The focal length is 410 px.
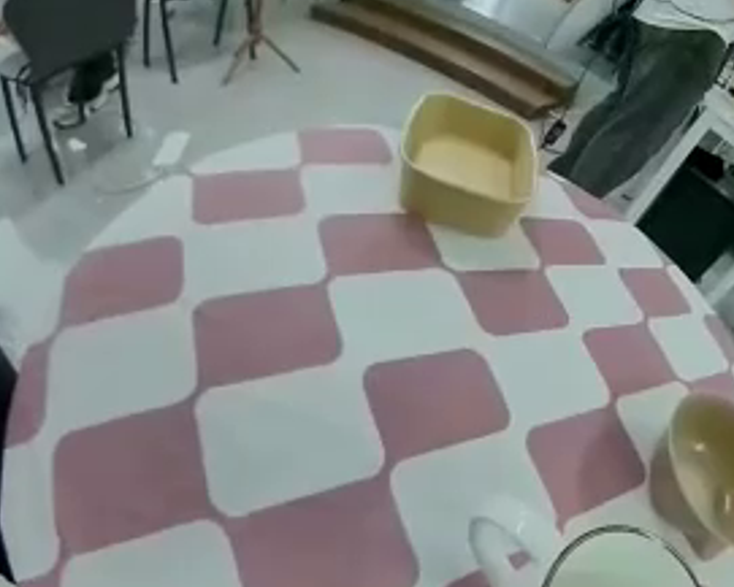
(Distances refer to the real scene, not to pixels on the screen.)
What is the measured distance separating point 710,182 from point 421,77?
1719mm

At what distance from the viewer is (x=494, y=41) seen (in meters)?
2.483

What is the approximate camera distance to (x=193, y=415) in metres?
0.236

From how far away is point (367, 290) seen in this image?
302 millimetres

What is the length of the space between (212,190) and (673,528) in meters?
0.435

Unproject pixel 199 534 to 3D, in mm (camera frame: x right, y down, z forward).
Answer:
(-94, 112, 195)

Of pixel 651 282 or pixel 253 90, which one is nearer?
pixel 651 282

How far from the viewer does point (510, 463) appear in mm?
224

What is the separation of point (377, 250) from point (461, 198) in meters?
0.078

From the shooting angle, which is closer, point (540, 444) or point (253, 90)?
point (540, 444)

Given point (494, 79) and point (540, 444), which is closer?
point (540, 444)

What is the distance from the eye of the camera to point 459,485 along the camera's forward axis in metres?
0.215

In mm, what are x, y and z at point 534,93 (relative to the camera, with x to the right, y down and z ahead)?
(892, -1255, 2324)

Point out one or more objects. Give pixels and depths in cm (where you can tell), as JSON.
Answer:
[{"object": "red-and-white checked round table", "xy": [312, 404], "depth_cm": 24.4}, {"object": "white cup", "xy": [627, 580]}]

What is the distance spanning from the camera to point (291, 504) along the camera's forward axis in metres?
0.207

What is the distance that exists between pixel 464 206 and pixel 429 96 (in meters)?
0.135

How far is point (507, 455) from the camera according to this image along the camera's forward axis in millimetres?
227

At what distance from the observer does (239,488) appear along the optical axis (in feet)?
0.693
